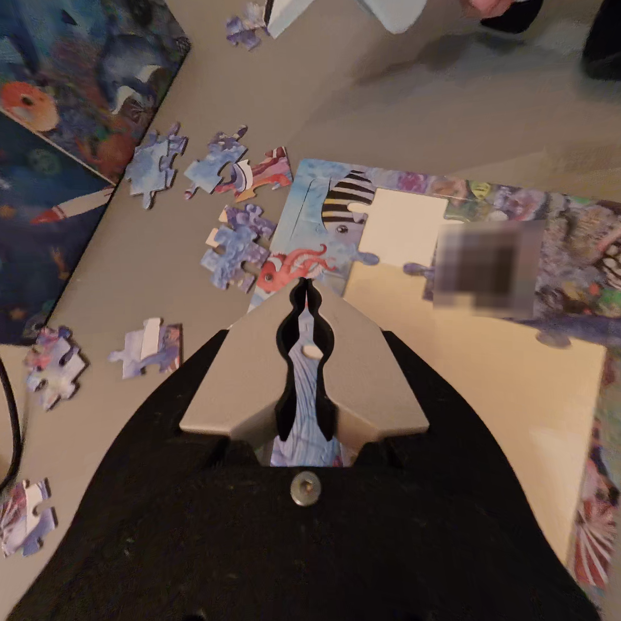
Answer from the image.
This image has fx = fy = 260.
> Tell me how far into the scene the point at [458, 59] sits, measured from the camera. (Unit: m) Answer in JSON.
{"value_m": 0.186}
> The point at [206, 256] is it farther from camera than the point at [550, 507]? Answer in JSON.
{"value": true}
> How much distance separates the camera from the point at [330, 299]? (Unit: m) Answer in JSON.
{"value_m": 0.116}
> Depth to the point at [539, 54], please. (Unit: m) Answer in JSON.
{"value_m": 0.174}
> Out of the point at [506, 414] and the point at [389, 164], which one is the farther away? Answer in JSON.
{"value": "point at [389, 164]"}
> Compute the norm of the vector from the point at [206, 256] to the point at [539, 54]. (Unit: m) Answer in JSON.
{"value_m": 0.266}
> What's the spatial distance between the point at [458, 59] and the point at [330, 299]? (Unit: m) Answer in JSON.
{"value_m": 0.211}
